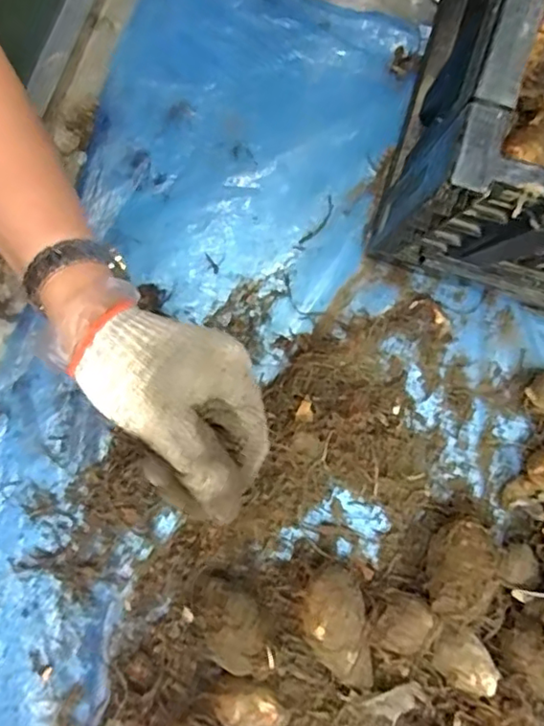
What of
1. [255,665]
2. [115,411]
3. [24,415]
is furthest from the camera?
[24,415]

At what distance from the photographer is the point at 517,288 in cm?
39.8

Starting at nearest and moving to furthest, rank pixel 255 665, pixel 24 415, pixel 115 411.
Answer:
pixel 115 411
pixel 255 665
pixel 24 415

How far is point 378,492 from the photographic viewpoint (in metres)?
0.416

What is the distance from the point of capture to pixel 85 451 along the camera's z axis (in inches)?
16.55

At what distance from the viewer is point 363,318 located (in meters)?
0.432

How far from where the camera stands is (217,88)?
0.448m

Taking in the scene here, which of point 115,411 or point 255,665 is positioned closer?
point 115,411

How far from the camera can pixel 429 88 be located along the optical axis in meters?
0.406

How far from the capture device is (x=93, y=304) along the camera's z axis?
0.313 m

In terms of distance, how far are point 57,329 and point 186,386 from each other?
7.5 cm

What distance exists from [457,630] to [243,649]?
0.132m

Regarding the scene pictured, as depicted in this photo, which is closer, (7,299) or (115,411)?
(115,411)

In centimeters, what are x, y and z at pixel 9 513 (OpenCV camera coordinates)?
(-17.7, 10.0, 41.7)

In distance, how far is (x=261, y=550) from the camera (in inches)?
16.47

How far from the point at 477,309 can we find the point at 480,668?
0.748ft

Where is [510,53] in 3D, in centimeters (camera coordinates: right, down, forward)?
(8.8, -11.5, 21.0)

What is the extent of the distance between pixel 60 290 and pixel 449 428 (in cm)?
27.8

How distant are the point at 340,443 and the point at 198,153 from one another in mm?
237

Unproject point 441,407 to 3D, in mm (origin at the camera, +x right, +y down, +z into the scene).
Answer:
(120, 30, 431)

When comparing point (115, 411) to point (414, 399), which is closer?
point (115, 411)

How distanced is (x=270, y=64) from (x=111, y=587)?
397 mm

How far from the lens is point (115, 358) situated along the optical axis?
1.001 ft
